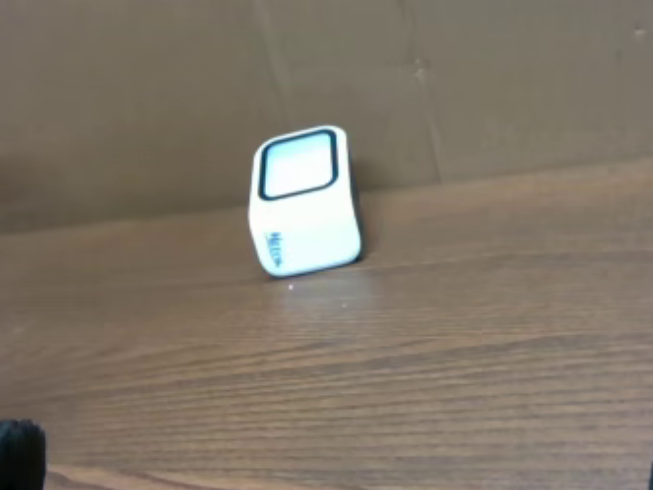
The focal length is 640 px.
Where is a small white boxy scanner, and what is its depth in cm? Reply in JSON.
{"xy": [307, 199], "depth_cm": 53.4}
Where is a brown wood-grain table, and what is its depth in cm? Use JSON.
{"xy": [614, 323], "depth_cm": 39.2}
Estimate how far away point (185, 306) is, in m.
0.558
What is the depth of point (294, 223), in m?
0.531
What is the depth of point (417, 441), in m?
0.346
